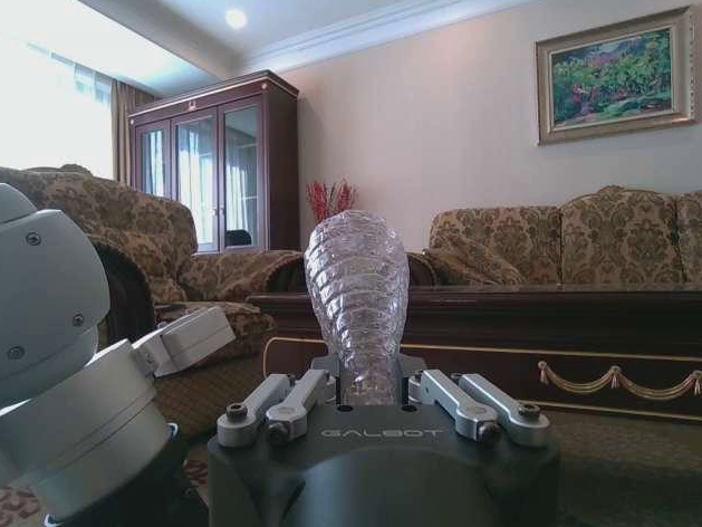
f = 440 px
Input: What is the direct line distance between the surface at 472,172 and the surface at 573,180? No need to be exact.
Output: 0.6 metres.
Input: Next, the distance between the surface at 178,190 and the surface at 459,205. No need to be exact.
Output: 2.3 metres.
Input: If I'm looking through this camera, how far away is the surface at 573,180? No need to be exact.
Output: 2.7 metres.
Input: Compute the norm of the vector from the surface at 463,195 to the surface at 29,50. No need to be exact.
Output: 3.3 metres.
Input: camera to the surface at 178,190 distance pls
No need to be exact.
Output: 3.6 metres.
Input: I need to know: is the surface at 463,195 over 1 metre from the camera?
Output: Yes.
Input: How far is the surface at 459,205 from me, looking through this camera? No need to be exact.
Output: 3.0 metres.
